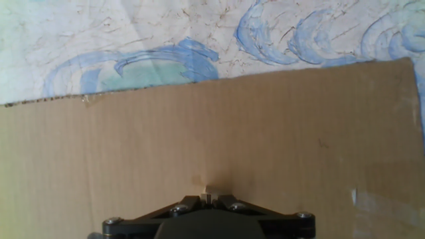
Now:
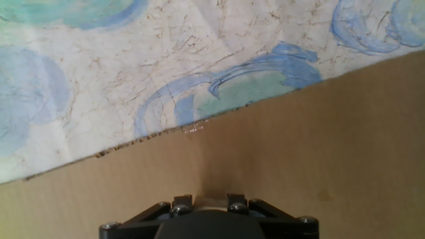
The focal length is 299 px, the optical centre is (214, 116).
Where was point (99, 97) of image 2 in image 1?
[18, 56]
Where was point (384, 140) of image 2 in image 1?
[263, 143]
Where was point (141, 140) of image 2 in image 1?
[45, 99]
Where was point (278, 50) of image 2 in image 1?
[184, 44]
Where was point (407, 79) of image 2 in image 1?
[297, 92]
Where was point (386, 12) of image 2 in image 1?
[292, 27]
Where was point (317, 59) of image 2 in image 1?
[218, 59]
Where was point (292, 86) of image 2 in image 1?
[190, 79]
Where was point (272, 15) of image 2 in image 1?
[184, 12]
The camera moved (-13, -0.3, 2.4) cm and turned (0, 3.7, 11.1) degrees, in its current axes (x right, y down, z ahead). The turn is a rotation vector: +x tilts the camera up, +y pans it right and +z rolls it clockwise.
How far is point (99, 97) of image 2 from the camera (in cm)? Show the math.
In image 1: (18, 56)
Lens distortion: small
Without the rotation = (18, 56) rotated by (0, -3.7, -11.1) degrees = (-19, 96)
Shift in x = -19 - 99 = -118 px
Pixels from centre = -19 - 214 = -233 px
Depth = (focal length × move right - pixels from centre × move ahead) / shift = (299 × (-13) - (-233) × 2.4) / (-118) = (-3887 - (-559.2)) / (-118) = -3327.8 / (-118) = 28.2 cm
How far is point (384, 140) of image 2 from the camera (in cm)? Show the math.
In image 1: (263, 143)
Lens distortion: small
Without the rotation = (263, 143) rotated by (0, -3.7, -11.1) degrees = (248, 135)
Shift in x = 248 - 384 = -136 px
Pixels from centre = 248 - 214 = 34 px
Depth = (focal length × move right - pixels from centre × move ahead) / shift = (299 × (-13) - 34 × 2.4) / (-136) = (-3887 - 81.6) / (-136) = -3968.6 / (-136) = 29.2 cm
